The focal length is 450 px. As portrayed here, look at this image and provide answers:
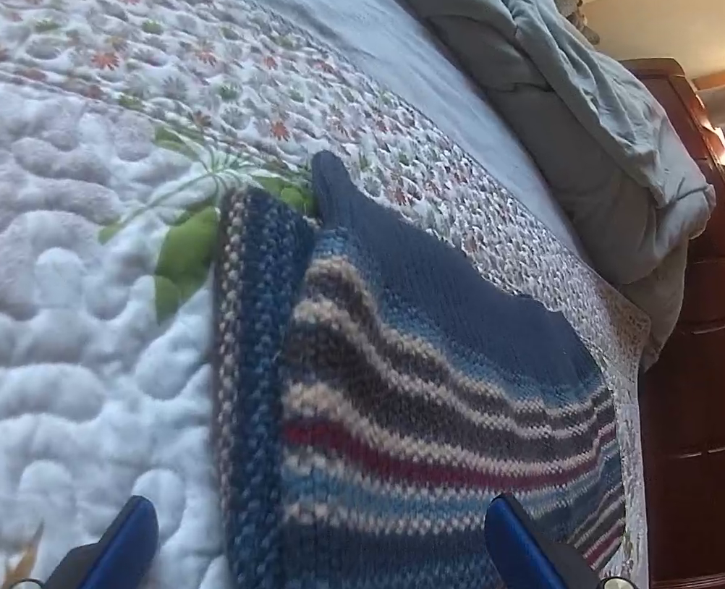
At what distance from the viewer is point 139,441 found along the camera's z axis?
11.2 centimetres

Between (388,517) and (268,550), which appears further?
(388,517)

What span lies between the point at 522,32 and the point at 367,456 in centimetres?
69.1

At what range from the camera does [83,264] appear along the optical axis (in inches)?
4.63

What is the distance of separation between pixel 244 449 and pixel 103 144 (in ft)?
0.40

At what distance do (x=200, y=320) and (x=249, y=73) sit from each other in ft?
0.53

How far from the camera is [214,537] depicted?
116 mm

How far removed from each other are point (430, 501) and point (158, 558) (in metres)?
0.10

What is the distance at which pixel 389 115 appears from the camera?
34.5 centimetres

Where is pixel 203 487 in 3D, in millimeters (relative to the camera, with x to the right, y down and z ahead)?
(-49, 58, 121)

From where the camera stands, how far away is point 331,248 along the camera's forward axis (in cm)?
15.0

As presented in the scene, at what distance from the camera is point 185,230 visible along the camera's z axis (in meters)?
0.15

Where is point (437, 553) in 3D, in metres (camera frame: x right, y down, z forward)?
(0.028, 0.088, 0.134)

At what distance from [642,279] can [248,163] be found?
921 millimetres

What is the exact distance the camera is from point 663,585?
839 millimetres

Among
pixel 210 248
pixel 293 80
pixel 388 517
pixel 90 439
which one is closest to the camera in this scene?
pixel 90 439

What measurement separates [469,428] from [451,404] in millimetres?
20

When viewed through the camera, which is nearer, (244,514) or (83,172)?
(244,514)

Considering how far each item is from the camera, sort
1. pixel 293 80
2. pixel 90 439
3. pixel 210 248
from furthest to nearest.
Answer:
1. pixel 293 80
2. pixel 210 248
3. pixel 90 439

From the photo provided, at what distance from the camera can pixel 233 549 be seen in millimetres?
103

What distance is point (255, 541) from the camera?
0.10 meters

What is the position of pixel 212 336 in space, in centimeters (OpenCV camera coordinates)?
(-5.1, 1.3, 14.6)

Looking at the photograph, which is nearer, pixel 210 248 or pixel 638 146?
pixel 210 248
